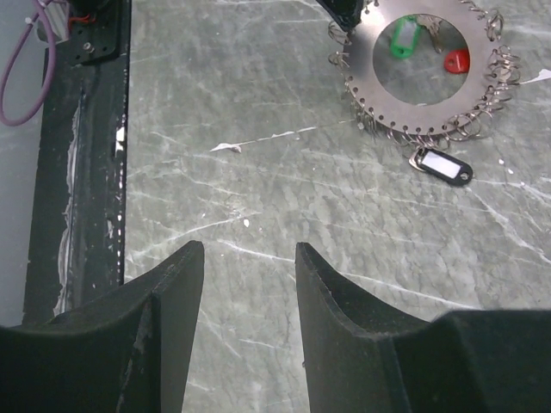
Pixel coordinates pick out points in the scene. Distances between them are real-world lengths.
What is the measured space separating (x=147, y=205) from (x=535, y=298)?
1.162 ft

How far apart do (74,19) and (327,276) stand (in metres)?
0.543

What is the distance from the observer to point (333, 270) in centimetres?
11.2

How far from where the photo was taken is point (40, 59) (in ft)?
1.611

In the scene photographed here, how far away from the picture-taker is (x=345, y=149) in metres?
0.356

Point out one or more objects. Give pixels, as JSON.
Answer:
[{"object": "keyring", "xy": [365, 82]}]

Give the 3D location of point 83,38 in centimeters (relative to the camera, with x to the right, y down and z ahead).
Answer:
(-25.0, -21.9, 47.3)

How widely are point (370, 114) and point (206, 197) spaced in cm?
17.8

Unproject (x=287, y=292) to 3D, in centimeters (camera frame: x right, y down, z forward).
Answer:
(1.0, 7.6, 33.1)

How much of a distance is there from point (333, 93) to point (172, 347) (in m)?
0.327

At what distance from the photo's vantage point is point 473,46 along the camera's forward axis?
33.4 centimetres

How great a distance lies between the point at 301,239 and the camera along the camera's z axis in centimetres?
34.2

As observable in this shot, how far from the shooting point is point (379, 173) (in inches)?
13.47

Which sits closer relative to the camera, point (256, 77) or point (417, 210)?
point (417, 210)

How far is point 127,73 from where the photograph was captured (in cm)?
45.2

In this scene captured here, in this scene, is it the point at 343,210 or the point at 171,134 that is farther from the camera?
the point at 171,134

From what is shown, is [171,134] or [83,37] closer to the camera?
[171,134]

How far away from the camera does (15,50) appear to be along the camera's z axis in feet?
1.652
